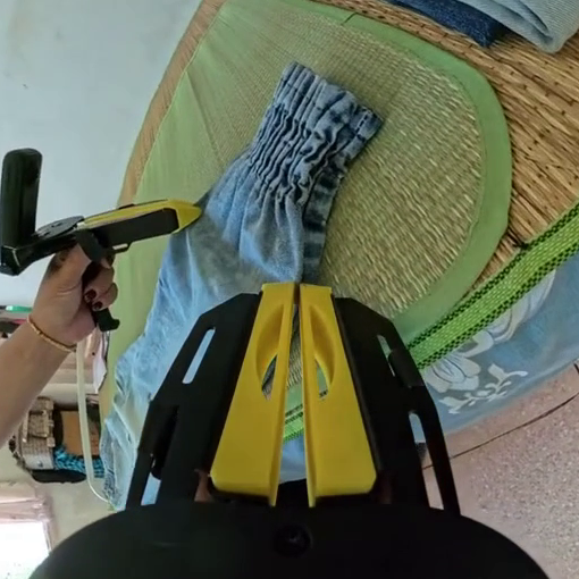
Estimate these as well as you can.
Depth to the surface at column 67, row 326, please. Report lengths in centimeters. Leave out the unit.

28.0

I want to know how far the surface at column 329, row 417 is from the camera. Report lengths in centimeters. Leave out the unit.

7.1

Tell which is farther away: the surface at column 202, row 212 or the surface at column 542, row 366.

surface at column 202, row 212

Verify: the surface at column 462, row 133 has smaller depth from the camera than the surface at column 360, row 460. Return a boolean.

false

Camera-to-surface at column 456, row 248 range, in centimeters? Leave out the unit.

13.5

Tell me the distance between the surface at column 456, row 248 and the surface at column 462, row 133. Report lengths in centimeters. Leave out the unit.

5.9

